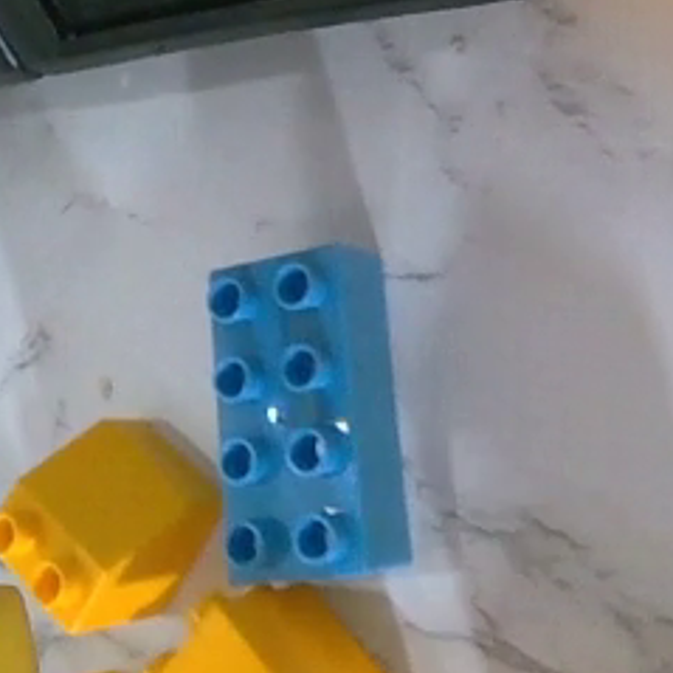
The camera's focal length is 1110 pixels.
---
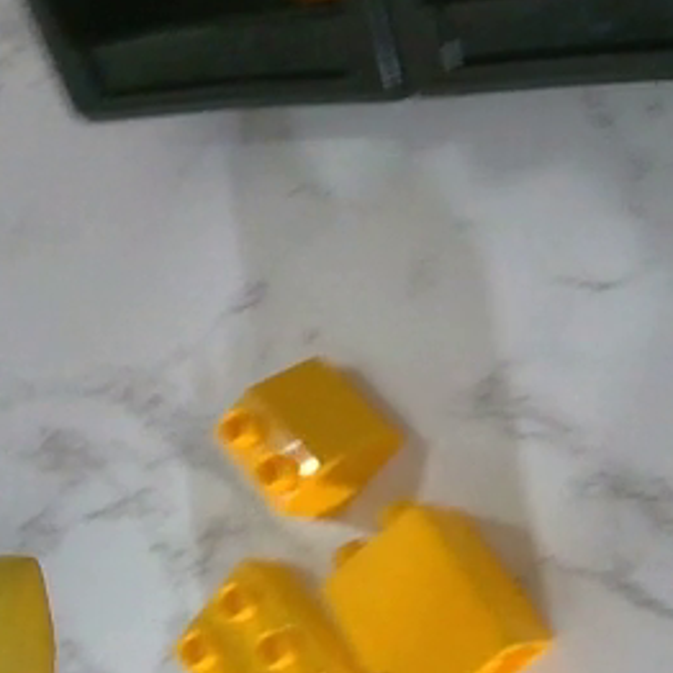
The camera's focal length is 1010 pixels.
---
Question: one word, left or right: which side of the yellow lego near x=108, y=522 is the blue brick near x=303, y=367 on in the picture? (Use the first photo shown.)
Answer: right

